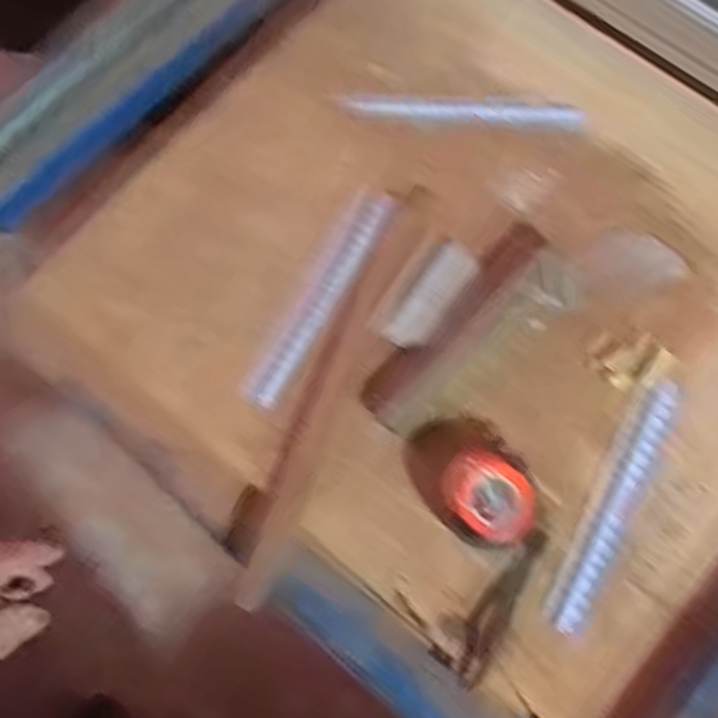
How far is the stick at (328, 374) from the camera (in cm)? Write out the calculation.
Edges: (428, 192), (235, 595)
Physical size ≈ 33.1 cm
Size in pixels = sqrt((428 - 235)^2 + (595 - 192)^2) = 447 px
Focal length ≈ 840 px
Depth = focal length * physical size / size in pixels = 840 * 33.1 / 447 = 62.2 cm
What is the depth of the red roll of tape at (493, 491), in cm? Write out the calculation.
Edges: (488, 449), (488, 545)
Physical size ≈ 6.5 cm
Size in pixels = 545 - 449 = 96 px
Depth = focal length * physical size / size in pixels = 840 * 6.5 / 96 = 56.9 cm
